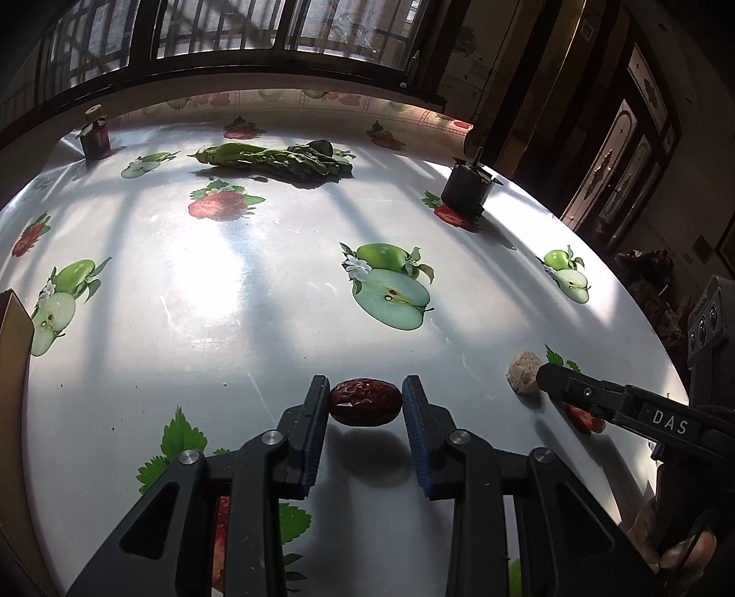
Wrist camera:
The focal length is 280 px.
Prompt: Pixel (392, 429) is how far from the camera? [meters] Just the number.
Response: 0.134

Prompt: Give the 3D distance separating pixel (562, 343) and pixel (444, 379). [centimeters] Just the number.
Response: 14.7

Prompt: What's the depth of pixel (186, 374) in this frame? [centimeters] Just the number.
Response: 12.1

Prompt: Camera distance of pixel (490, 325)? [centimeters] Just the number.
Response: 20.4

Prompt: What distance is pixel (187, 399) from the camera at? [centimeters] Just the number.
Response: 11.4

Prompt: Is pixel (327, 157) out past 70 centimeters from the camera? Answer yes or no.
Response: No.

